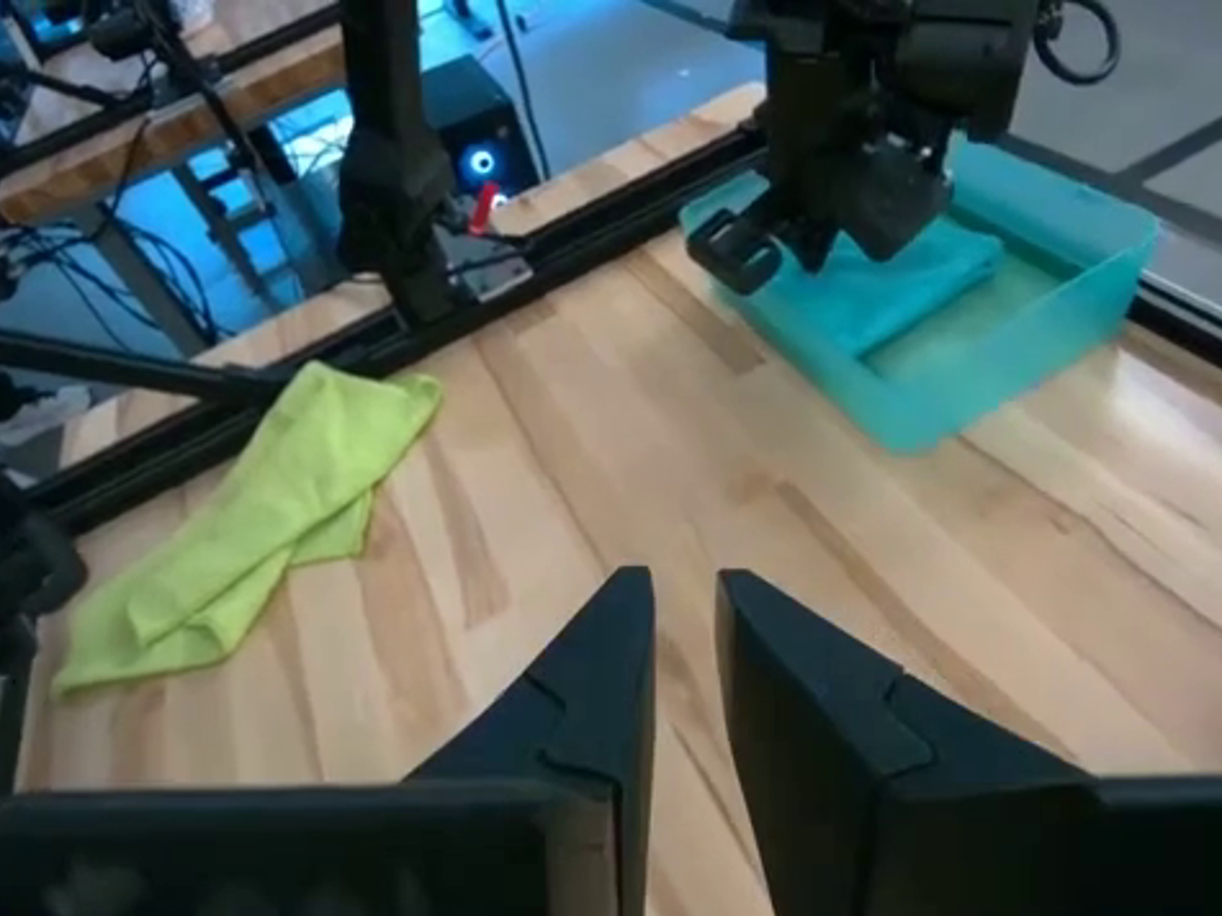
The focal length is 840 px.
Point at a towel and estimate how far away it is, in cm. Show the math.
Position in the image: (168, 618)
Edge pixels: (122, 680), (412, 377)
Size in pixels = sqrt((412 - 122)^2 + (680 - 377)^2) = 419 px
Actual size: about 28.7 cm
Depth = focal length * actual size / size in pixels = 840 * 28.7 / 419 = 57.5 cm
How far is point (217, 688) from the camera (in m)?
0.506
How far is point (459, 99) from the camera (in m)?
2.101
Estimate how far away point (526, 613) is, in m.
0.481
